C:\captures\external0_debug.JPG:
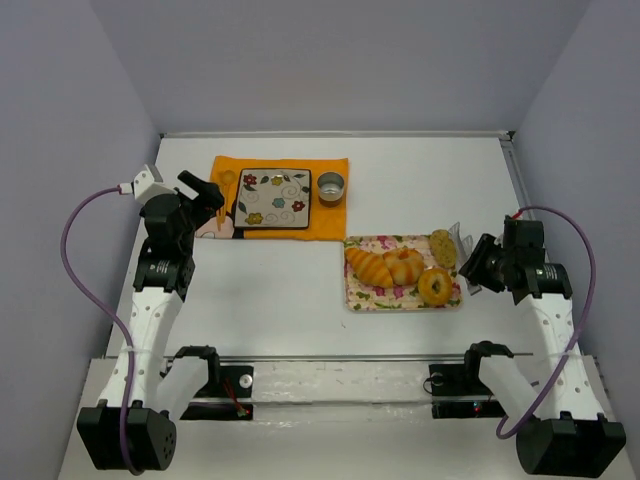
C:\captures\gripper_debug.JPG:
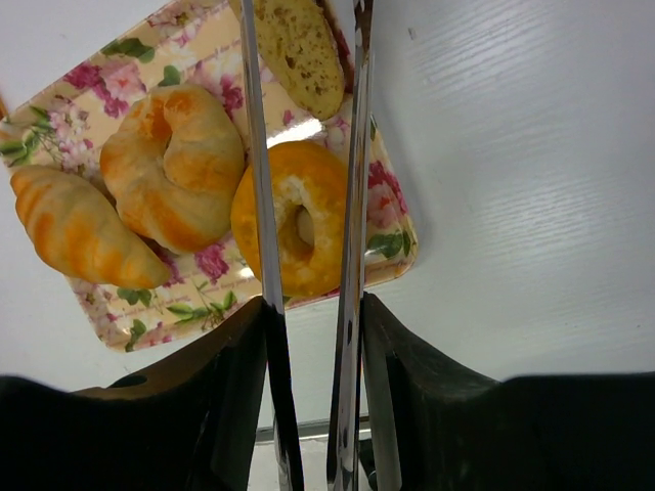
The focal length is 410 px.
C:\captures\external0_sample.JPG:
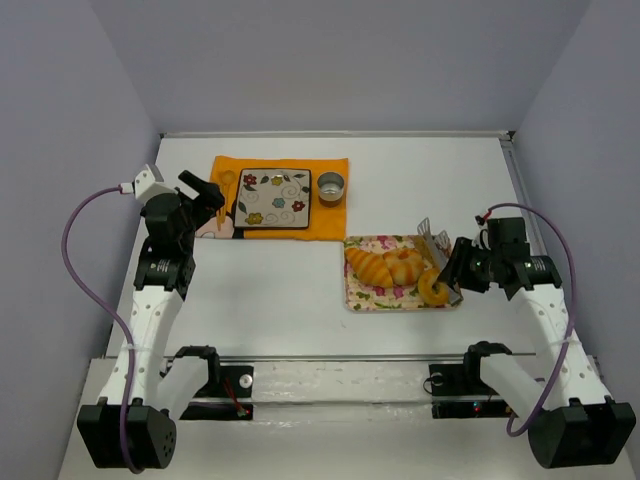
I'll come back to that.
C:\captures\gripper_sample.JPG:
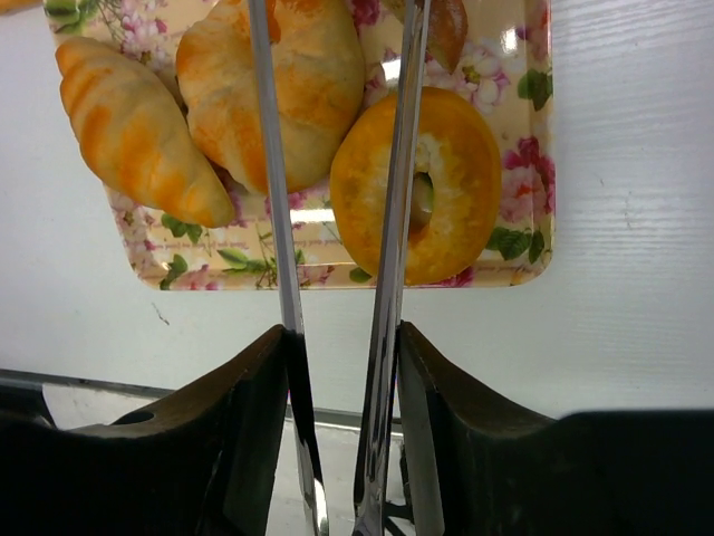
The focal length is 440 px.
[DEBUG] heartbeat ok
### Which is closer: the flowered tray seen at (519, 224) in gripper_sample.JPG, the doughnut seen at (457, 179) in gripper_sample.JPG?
the doughnut

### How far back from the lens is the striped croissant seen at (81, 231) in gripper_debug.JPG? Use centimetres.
26.5 cm

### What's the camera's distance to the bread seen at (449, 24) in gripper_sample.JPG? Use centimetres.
20.6 cm

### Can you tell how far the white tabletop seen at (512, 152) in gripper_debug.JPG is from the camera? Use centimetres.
23.2 cm

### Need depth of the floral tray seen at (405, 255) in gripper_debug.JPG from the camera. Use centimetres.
26.0 cm

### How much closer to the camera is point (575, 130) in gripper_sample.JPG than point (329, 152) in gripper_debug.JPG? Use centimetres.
3.3 cm

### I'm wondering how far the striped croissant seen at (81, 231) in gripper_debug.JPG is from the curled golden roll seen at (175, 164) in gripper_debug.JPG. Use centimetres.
8.4 cm

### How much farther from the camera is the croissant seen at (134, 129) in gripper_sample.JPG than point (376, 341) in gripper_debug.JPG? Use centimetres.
12.9 cm

